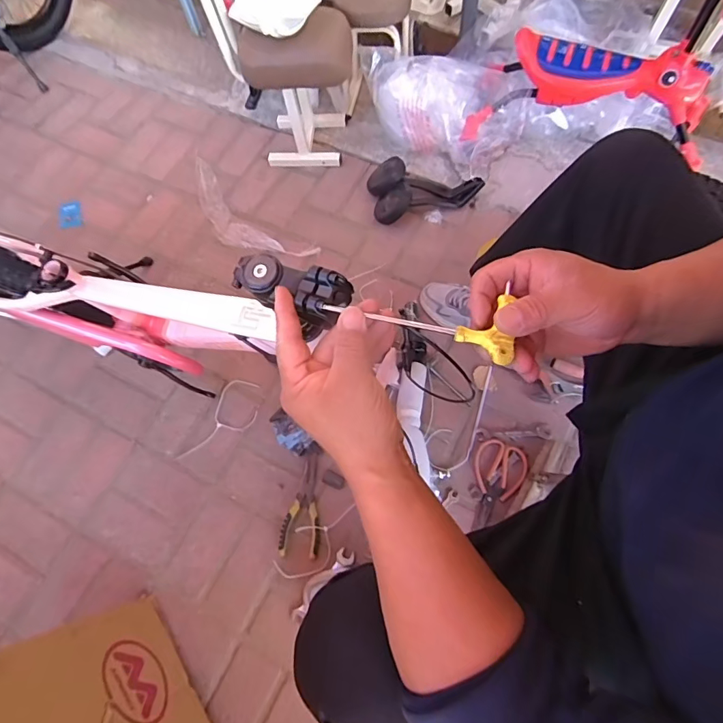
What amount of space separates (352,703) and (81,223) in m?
1.258

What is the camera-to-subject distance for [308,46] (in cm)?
92.0

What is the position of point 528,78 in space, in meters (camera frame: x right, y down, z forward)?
(0.393, -0.666, 1.028)

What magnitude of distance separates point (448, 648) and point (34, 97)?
5.881 ft

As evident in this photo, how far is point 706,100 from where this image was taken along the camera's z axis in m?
1.033

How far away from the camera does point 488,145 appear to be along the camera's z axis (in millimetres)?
1015

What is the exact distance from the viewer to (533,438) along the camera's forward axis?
0.888 meters

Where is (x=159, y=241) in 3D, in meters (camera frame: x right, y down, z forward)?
(-0.512, -0.303, 1.104)

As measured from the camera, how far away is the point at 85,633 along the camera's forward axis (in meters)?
0.631

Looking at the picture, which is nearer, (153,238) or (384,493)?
(384,493)

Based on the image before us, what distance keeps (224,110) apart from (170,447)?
0.984 metres

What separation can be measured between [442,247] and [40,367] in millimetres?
979

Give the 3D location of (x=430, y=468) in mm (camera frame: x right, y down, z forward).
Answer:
(135, 210, 851)

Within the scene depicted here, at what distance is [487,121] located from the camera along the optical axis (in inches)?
40.70

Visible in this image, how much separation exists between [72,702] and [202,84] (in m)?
1.528

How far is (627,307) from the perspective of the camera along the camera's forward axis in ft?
1.028

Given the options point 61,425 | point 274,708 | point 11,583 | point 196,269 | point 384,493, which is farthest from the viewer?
point 196,269

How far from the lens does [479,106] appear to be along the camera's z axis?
3.364 ft

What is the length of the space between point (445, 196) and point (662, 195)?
62.2 cm

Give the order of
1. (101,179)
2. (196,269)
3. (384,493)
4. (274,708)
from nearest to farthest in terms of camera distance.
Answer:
(384,493) < (274,708) < (196,269) < (101,179)

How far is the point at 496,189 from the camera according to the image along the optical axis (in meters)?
1.119

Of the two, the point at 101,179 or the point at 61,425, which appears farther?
the point at 101,179

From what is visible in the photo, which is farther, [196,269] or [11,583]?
[196,269]
